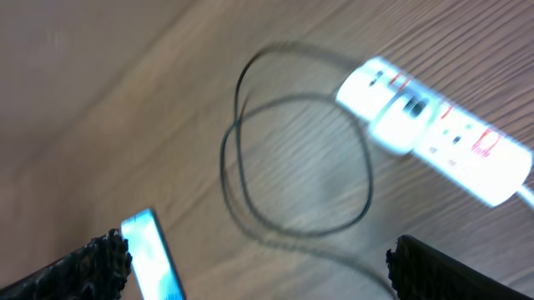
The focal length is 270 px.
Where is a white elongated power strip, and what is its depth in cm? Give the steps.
Position in the image: (421, 125)
Opposite edges: (427, 163), (460, 108)
Size in pixels = sqrt((460 - 427)^2 + (163 - 108)^2) = 64 px
True size ≈ 6.9 cm
Distance = focal length * true size / size in pixels = 270 * 6.9 / 64 = 29.1 cm
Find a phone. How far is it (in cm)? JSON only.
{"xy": [154, 270], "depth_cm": 43.2}
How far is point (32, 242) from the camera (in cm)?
55.0
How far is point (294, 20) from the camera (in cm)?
38.3
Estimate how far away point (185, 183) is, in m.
0.430
